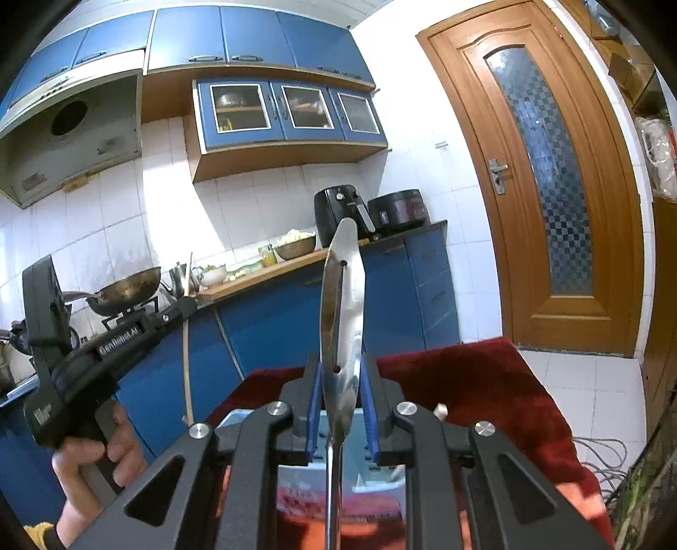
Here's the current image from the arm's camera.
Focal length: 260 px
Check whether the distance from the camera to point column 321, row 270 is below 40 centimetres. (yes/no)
No

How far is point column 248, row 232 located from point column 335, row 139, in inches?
25.2 inches or so.

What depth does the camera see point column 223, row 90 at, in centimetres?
77.6 centimetres or so.

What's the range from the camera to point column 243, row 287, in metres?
It's roughly 0.672 metres from the lens.

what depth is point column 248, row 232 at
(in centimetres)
120.1 centimetres from the camera.

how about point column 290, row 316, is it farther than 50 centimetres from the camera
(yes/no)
Yes

